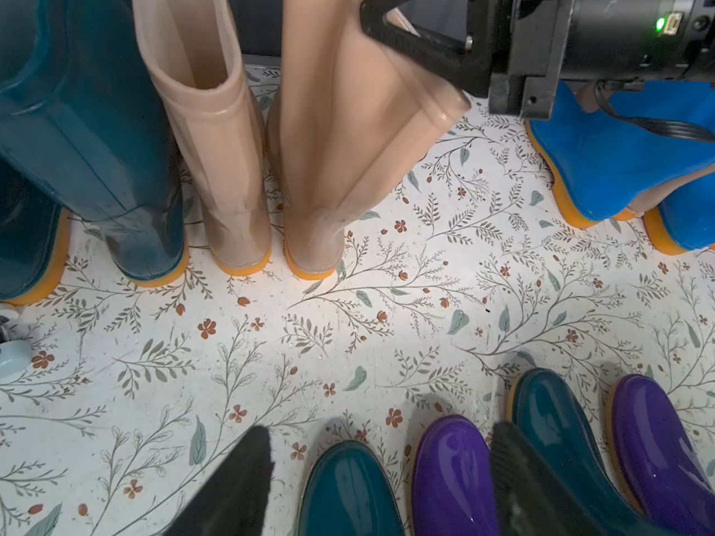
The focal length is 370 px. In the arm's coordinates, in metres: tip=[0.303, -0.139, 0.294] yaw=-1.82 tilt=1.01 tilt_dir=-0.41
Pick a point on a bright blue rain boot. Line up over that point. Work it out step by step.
Bright blue rain boot: at (70, 61)
Spot straight below the gripper: (300, 450)
Offset right in the picture ≈ -0.120 m
Offset up in the picture ≈ 0.121 m
Picture right, in the arm's axes = (cos(yaw), sin(yaw)) = (cos(-1.82), sin(-1.82)) = (-0.247, -0.969)
Picture up, in the arm's axes = (-sin(yaw), cos(yaw)) = (0.969, -0.247)
Move = offset right * picture right + offset up * picture up = -0.120 * (-0.247, -0.969) + 0.121 * (0.969, -0.247) = (0.147, 0.086) m
New position = tip + move = (0.303, -0.139) + (0.147, 0.086) = (0.450, -0.053) m
Length of the move = sqrt(0.147^2 + 0.086^2) = 0.170 m
Lined up to begin with (within 0.02 m)? 0.170 >= 0.02, so no
